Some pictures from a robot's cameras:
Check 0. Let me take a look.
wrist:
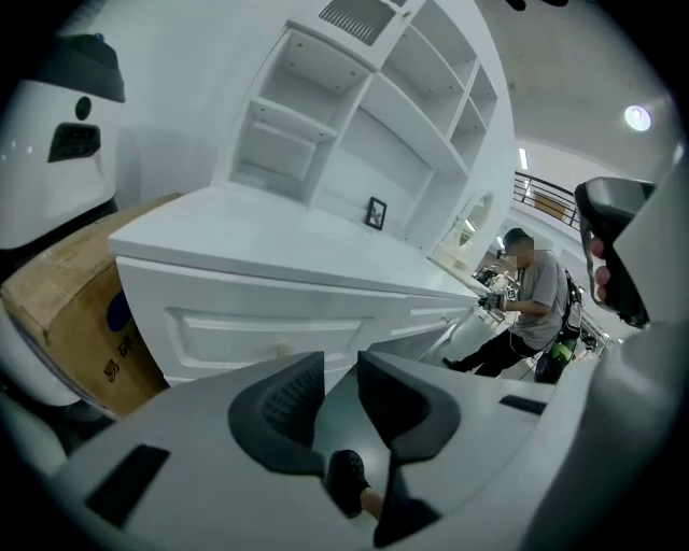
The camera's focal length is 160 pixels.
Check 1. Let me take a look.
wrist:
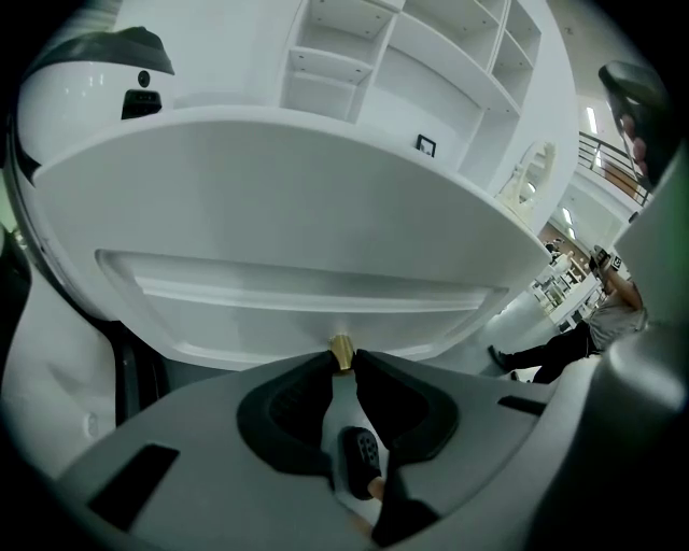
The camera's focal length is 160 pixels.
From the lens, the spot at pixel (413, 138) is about 64.6 cm away.
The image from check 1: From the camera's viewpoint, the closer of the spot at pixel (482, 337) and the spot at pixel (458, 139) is the spot at pixel (458, 139).
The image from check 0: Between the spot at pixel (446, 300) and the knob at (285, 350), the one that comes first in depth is the knob at (285, 350).
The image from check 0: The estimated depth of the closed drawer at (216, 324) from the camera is 15.9 cm.
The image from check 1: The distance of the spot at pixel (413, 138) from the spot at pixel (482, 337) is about 148.4 cm.
